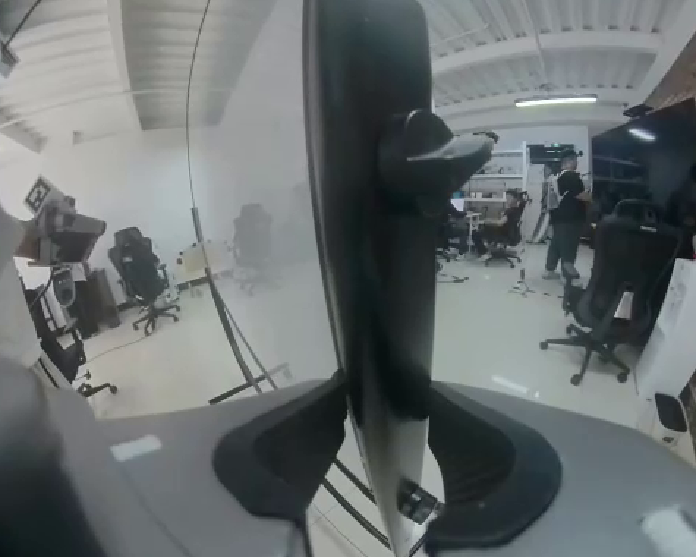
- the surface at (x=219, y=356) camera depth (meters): 1.80
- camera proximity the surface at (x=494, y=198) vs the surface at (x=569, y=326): surface at (x=569, y=326)
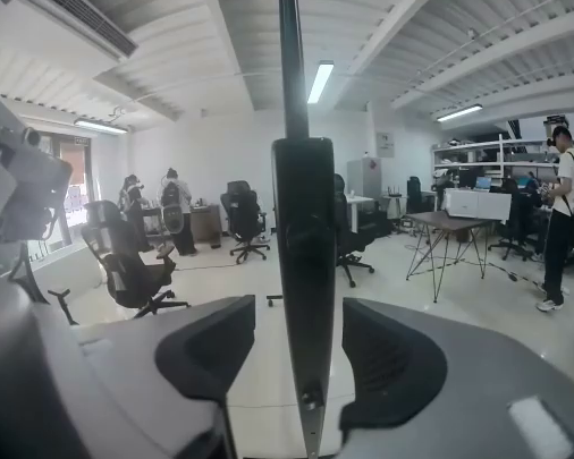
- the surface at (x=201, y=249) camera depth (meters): 3.04
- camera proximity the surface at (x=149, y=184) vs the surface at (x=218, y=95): surface at (x=218, y=95)
